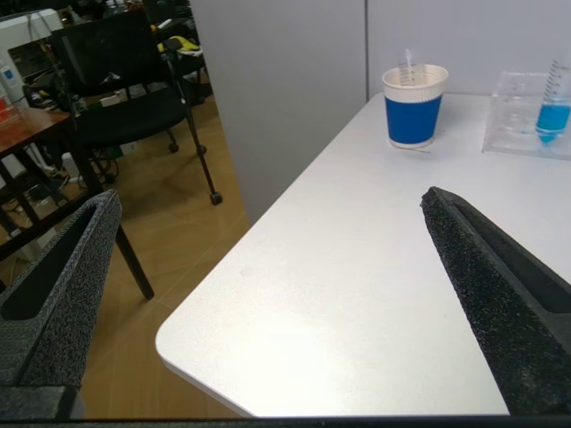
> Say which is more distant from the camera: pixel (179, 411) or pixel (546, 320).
Pixel (179, 411).
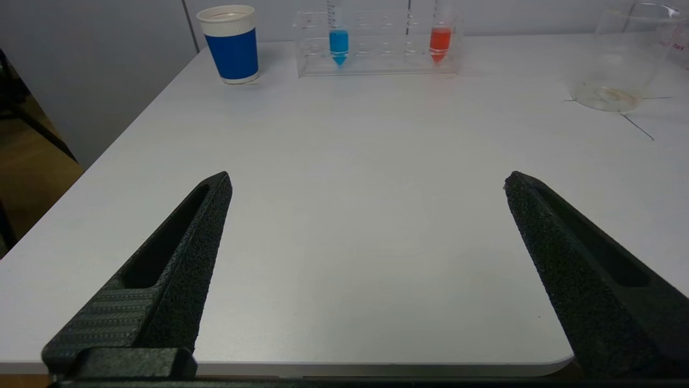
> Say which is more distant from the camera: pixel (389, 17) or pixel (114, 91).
Pixel (114, 91).
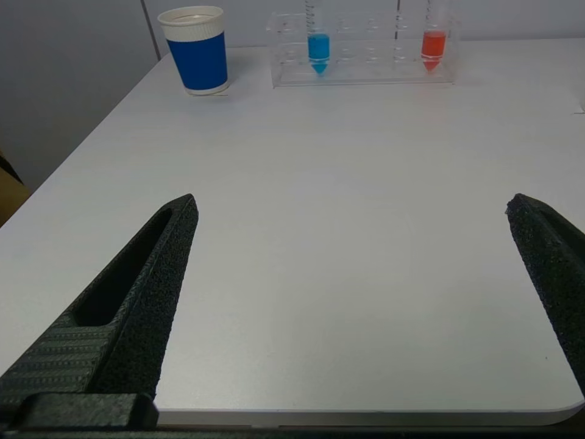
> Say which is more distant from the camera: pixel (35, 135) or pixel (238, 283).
Pixel (35, 135).
